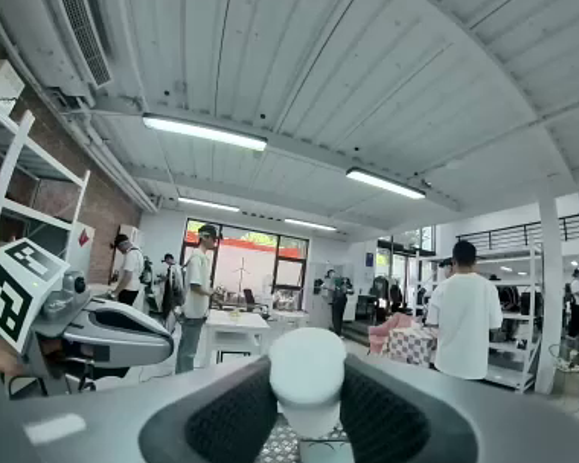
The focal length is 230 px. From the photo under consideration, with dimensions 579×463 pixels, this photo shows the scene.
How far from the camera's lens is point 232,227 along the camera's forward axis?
16.095 feet

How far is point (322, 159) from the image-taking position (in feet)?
8.487

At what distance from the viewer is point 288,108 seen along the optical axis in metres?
2.095

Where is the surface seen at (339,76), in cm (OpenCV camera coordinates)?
(37.9, -125.7, 163.7)

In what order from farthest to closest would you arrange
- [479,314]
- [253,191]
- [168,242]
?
1. [168,242]
2. [253,191]
3. [479,314]

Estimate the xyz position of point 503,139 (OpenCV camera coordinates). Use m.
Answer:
(2.069, -0.940, 1.625)

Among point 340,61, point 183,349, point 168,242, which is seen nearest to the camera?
point 340,61

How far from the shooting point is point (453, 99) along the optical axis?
1.531 metres

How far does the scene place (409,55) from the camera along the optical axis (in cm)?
128.7

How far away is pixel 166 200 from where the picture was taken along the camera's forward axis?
480.7cm

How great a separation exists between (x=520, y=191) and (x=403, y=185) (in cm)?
196.1

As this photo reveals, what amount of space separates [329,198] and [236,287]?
2640 mm

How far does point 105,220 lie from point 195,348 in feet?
9.452

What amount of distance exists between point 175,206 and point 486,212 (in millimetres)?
5924

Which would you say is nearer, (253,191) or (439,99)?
(439,99)

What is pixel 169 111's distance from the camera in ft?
7.209

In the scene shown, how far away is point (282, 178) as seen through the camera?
3640 millimetres

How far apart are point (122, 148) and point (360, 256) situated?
4.986m

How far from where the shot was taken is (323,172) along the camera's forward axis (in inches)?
129.26

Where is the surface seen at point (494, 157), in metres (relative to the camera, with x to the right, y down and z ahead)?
(2.374, -0.903, 2.036)

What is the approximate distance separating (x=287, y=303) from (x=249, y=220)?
1.965 metres

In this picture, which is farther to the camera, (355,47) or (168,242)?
(168,242)

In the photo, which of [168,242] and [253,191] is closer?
[253,191]
